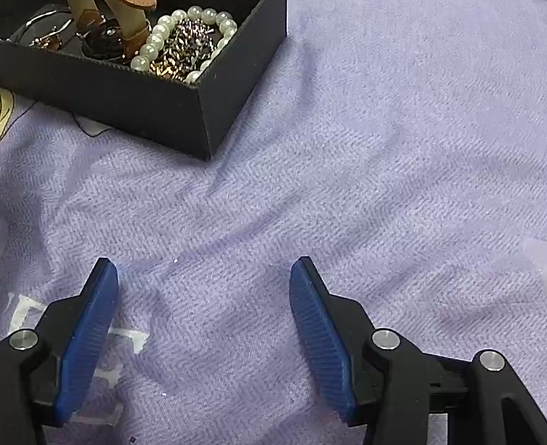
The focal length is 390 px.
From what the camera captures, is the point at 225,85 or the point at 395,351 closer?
the point at 395,351

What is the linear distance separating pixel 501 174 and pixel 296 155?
0.307 feet

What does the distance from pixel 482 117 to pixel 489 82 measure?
29 mm

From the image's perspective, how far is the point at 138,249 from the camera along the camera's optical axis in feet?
0.446

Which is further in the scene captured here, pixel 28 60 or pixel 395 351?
pixel 28 60

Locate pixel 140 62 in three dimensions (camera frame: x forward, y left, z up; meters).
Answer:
(0.169, 0.064, 0.079)

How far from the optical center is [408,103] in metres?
0.165

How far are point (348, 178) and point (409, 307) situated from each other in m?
0.054

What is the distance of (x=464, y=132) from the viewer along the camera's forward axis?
0.155m

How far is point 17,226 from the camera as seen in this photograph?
0.458 feet

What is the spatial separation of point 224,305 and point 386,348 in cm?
6.1

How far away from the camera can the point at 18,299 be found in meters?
0.124

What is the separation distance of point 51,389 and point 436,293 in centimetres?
11.8

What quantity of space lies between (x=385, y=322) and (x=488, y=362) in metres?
0.047

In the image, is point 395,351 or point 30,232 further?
point 30,232

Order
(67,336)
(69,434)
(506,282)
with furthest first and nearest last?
1. (506,282)
2. (69,434)
3. (67,336)

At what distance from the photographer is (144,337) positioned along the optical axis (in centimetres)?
12.1

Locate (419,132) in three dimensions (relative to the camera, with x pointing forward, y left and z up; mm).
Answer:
(156, -65, 36)

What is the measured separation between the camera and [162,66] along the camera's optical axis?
169 mm

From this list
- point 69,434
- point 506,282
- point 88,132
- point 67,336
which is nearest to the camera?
point 67,336

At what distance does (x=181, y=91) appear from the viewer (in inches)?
4.85

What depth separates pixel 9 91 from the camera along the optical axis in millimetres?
179

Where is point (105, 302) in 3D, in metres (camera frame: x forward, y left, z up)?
(0.103, 0.048, -0.025)
